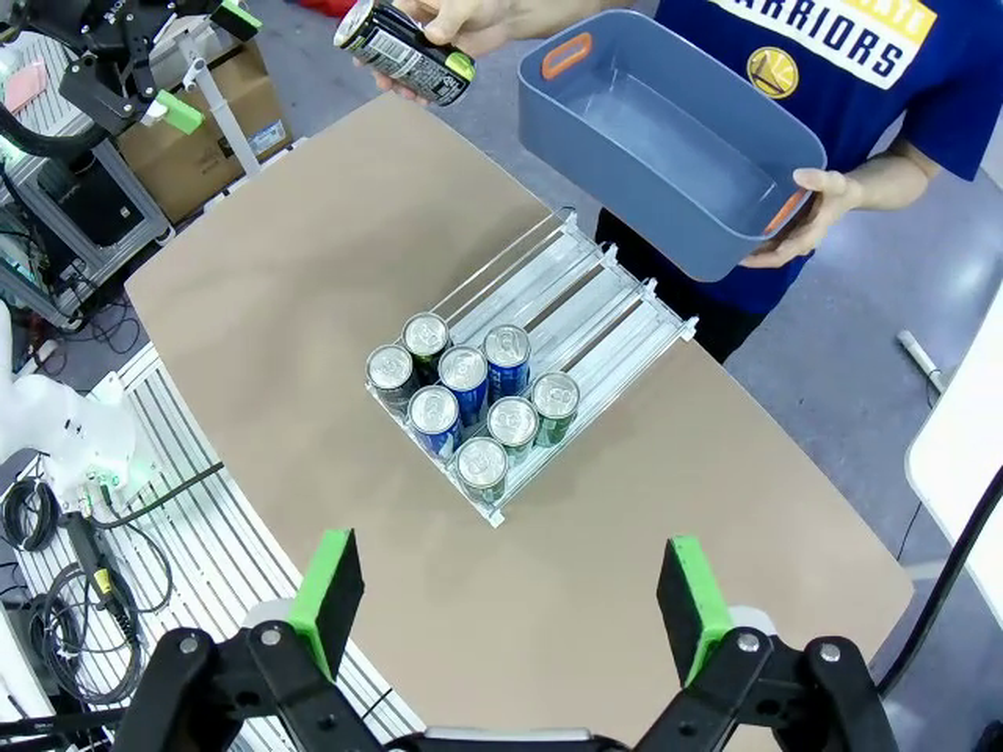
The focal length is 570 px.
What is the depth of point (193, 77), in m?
1.304
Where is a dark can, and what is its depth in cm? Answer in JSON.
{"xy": [378, 32], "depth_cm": 34.8}
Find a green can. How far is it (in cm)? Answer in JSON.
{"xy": [555, 390], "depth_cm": 57.9}
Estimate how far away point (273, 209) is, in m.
0.827
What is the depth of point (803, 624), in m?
0.623
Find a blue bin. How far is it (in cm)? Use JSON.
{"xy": [691, 155], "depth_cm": 51.1}
